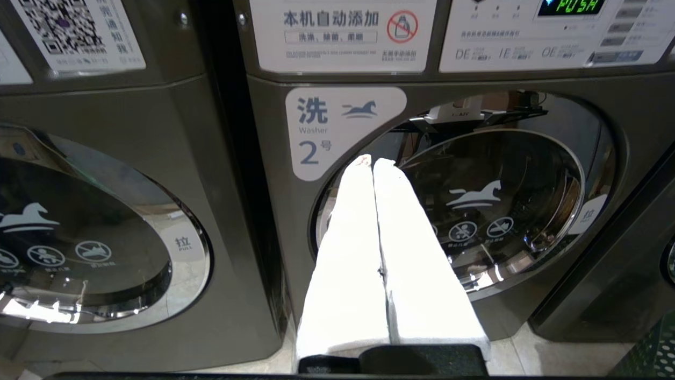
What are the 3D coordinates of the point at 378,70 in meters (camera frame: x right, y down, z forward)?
(0.048, -0.140, 0.414)

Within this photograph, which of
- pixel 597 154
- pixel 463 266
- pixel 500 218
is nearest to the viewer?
pixel 597 154

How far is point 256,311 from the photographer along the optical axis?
83.9 cm

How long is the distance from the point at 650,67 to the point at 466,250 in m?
0.40

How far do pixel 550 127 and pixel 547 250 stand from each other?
33.1cm

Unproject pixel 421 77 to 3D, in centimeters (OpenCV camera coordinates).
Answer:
(10.0, -13.5, 42.3)

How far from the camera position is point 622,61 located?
432mm

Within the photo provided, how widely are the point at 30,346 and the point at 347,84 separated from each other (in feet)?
3.30

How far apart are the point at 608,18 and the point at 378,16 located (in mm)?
262

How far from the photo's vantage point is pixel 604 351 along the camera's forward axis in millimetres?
1050

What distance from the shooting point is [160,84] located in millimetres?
420

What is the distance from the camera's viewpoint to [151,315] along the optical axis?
756mm

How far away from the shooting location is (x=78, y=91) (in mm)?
408

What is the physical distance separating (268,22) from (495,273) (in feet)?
2.22

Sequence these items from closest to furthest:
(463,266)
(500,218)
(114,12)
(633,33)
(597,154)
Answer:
(114,12) < (633,33) < (597,154) < (500,218) < (463,266)

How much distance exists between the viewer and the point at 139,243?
0.62 m

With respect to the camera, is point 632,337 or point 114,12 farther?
point 632,337

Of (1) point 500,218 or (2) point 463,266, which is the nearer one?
(1) point 500,218

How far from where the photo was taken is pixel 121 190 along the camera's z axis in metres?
0.53

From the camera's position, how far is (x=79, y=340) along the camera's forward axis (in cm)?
83.8

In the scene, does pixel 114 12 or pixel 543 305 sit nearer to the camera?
pixel 114 12

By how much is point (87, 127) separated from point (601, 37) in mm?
628

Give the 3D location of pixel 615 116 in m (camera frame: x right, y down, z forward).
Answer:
(0.400, -0.105, 0.501)
